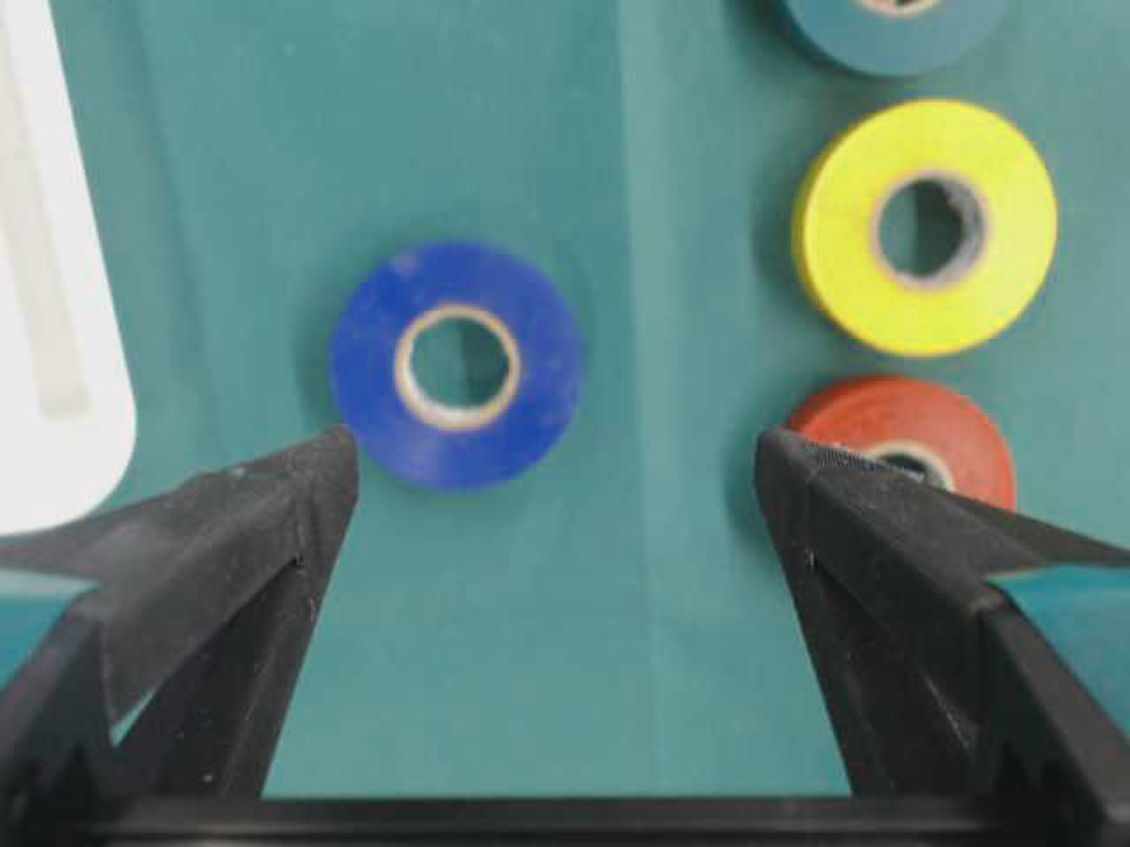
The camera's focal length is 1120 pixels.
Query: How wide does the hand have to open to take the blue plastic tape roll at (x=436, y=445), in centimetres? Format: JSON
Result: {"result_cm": 7.4}
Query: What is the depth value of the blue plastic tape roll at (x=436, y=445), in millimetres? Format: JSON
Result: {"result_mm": 342}
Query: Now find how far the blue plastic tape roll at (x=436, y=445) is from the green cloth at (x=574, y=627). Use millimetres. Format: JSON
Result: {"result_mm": 79}
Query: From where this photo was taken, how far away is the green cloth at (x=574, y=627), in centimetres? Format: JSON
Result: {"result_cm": 37.0}
